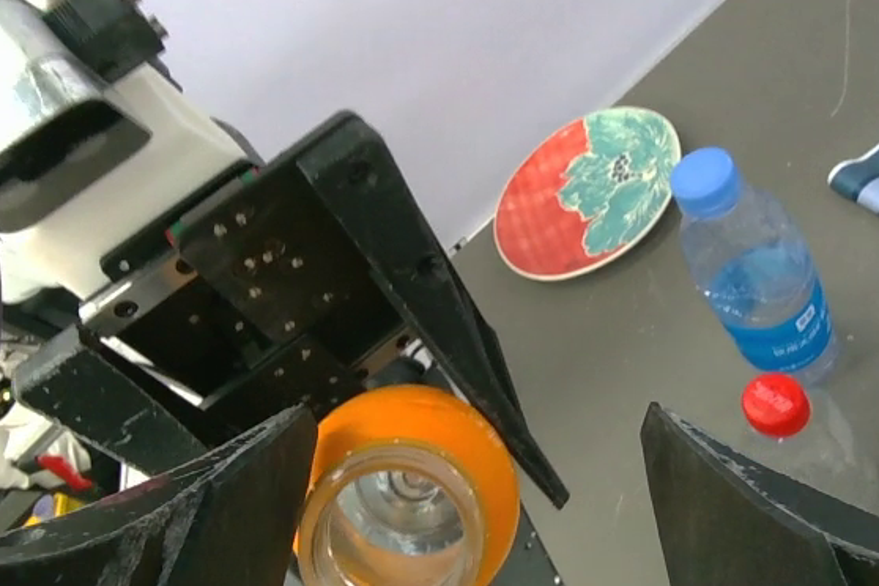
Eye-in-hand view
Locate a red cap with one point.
x=775, y=405
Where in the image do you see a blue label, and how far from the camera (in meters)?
x=785, y=337, 0.381 m
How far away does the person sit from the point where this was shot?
not in the image
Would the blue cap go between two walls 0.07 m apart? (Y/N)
Y
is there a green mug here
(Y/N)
N
